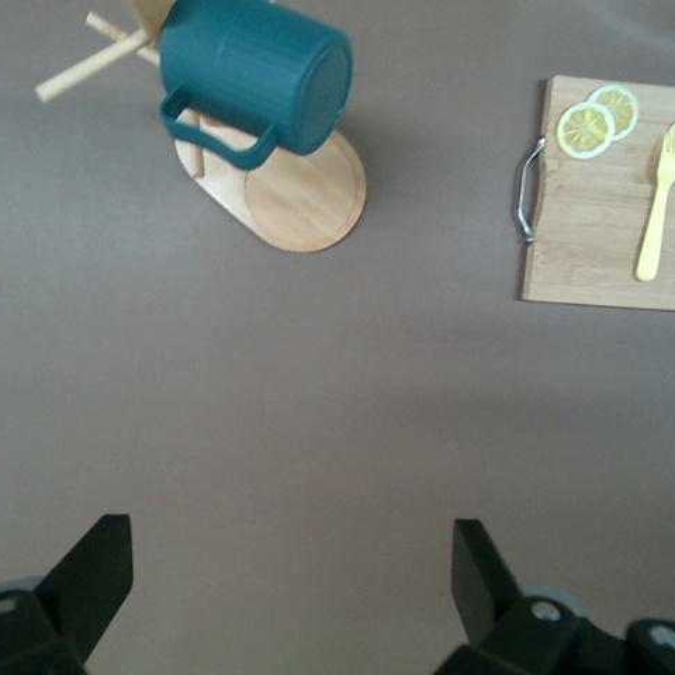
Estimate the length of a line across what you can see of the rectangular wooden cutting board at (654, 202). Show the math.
Actual span ≈ 23.7 cm
Edge pixels: (647, 307), (663, 87)
Span in the image = sqrt((663 - 647)^2 + (307 - 87)^2) = 221 px
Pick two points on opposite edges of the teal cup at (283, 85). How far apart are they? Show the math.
Actual span ≈ 11.7 cm
Edge pixels: (165, 85), (349, 85)
Span in the image = 349 - 165 = 184 px
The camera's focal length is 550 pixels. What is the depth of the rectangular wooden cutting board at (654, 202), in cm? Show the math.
Depth = focal length * actual span / span in the image = 550 * 23.7 / 221 = 59.0 cm
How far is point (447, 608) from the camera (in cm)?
67.2
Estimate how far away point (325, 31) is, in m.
0.318
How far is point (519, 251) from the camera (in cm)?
61.3
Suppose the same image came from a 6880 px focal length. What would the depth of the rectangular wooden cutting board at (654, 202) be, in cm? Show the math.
Depth = focal length * actual span / span in the image = 6880 * 23.7 / 221 = 737.8 cm
